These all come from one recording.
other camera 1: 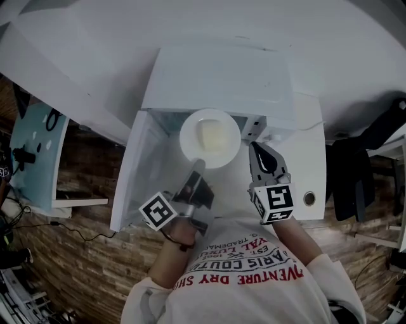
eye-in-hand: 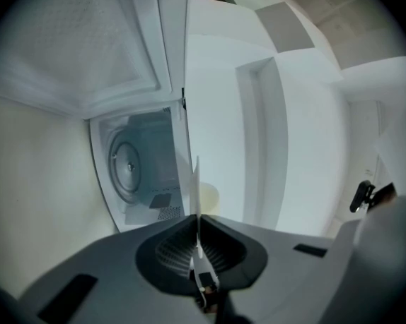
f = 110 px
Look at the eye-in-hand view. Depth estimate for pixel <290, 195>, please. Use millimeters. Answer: approx. 471 mm
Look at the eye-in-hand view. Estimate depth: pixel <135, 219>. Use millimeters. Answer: approx. 236 mm
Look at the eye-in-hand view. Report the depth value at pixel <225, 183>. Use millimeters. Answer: approx. 568 mm
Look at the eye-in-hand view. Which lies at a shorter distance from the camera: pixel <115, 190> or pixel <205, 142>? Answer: pixel <115, 190>
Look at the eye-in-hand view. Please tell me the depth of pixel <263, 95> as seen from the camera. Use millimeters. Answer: approx. 509 mm
